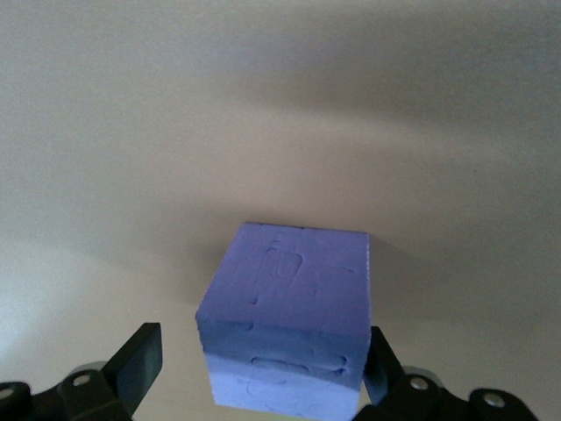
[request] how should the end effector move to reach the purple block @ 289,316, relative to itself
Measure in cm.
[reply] 1.3cm to the right / 3.2cm up / 4.6cm back.
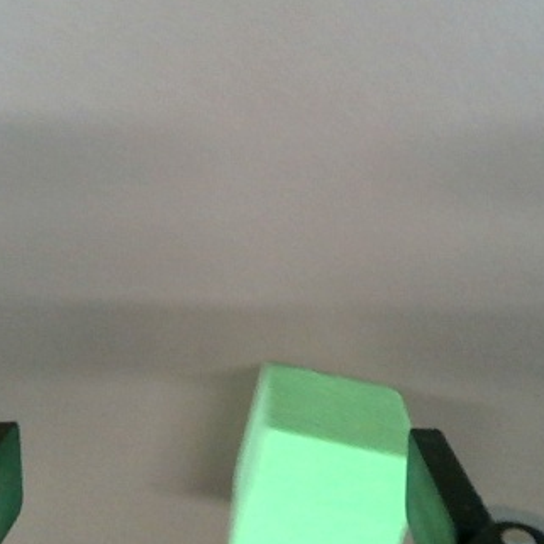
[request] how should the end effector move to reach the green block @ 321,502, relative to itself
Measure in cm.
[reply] 3.4cm to the right / 4.8cm down / 6.7cm forward.
